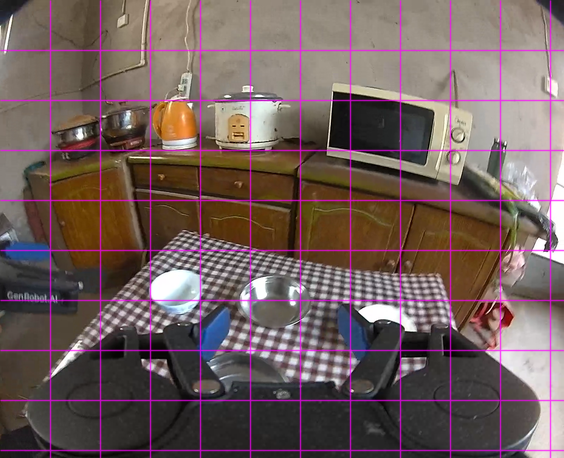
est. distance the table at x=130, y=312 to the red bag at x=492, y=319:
144.2 centimetres
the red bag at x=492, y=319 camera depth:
92.1 centimetres
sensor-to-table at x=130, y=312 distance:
56.1 centimetres
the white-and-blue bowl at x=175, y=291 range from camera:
61.4 centimetres
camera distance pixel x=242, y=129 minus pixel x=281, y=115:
-27.4 centimetres
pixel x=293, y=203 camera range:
87.7 centimetres
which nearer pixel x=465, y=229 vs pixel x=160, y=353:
pixel x=160, y=353
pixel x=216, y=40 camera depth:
103.8 centimetres
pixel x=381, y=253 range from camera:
83.6 centimetres
